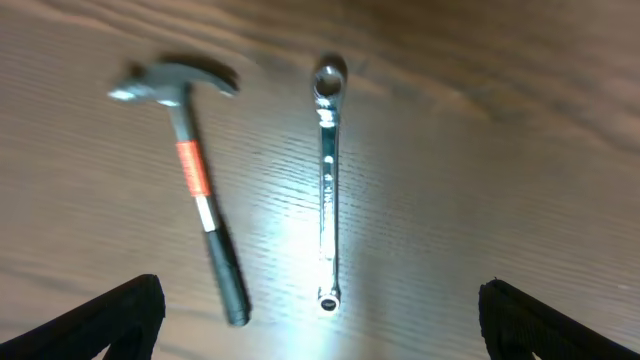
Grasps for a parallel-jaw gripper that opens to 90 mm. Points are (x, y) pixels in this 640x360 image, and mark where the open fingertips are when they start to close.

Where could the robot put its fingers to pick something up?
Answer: [[174, 211], [237, 176]]

